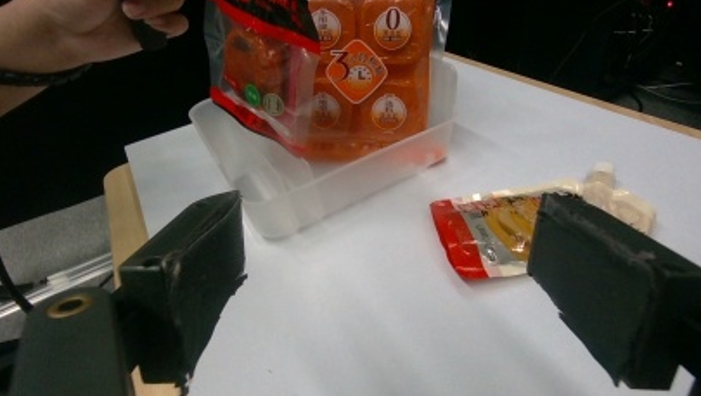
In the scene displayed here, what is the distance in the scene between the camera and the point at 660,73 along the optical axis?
1706mm

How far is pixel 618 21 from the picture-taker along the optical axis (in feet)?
4.512

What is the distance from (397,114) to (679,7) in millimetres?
1862

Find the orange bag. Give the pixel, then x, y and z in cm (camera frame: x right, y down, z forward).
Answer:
(369, 68), at (1.9, -12.9, 37.2)

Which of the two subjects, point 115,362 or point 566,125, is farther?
point 566,125

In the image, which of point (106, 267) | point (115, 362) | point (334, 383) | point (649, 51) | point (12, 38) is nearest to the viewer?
point (115, 362)

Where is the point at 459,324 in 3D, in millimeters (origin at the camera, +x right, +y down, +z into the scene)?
(73, 84, 251)

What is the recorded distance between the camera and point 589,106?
44.1cm

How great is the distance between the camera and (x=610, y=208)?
301 mm

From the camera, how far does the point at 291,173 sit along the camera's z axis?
40.7cm

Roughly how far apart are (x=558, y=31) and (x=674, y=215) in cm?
133.8

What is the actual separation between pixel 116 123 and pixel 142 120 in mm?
81

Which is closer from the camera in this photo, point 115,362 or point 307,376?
point 115,362

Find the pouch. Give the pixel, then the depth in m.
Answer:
[518, 223], 0.287 m

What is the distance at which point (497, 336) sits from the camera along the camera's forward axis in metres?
0.241

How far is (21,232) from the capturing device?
4.875ft

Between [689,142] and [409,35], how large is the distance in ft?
0.960

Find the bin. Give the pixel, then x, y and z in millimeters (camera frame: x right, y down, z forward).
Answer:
(329, 185), at (-18, -10, 322)

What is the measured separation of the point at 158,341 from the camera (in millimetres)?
65

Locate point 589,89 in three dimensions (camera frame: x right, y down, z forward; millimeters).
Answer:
(929, -425, 1455)
